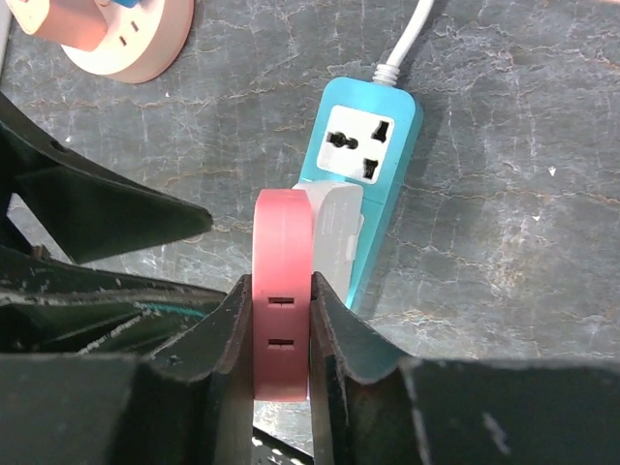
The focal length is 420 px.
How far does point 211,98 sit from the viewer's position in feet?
0.904

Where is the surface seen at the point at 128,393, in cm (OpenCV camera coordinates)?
(-1.6, 1.4, 3.5)

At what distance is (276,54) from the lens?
256mm

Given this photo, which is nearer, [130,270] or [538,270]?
[538,270]

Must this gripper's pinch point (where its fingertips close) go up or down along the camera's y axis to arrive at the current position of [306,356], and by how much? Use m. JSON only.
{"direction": "down", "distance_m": 0.019}

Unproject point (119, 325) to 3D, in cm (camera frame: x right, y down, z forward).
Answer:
(-7.5, 3.7, 16.0)

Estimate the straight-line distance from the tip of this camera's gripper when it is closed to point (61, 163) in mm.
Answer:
111

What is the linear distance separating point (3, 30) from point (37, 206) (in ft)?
0.813

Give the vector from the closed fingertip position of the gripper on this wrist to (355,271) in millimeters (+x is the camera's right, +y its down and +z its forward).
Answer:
(33, 3, 72)

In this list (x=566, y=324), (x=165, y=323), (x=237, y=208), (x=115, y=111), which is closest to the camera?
(x=165, y=323)

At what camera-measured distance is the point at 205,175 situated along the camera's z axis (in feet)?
0.934

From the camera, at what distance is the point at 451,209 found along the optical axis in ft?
0.762

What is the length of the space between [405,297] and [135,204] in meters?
0.157

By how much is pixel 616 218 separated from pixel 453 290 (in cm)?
8.3

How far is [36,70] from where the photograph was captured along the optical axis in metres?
0.330

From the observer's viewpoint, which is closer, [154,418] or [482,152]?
[154,418]

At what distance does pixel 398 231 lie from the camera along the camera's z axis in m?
0.244

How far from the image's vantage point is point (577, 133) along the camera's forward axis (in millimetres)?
208

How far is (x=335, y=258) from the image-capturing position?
18.9 centimetres

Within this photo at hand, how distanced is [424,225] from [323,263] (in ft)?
0.284

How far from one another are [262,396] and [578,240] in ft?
0.585

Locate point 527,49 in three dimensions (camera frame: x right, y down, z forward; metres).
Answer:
(0.107, -0.090, 0.211)

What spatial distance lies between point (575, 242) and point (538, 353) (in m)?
0.061

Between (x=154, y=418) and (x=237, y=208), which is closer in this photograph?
(x=154, y=418)

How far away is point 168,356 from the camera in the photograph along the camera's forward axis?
7.7cm

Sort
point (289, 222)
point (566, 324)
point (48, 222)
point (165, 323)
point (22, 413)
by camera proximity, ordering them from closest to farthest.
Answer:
1. point (22, 413)
2. point (289, 222)
3. point (165, 323)
4. point (48, 222)
5. point (566, 324)

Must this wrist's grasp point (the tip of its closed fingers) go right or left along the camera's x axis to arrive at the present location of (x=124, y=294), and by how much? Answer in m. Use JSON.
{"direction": "left", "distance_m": 0.058}
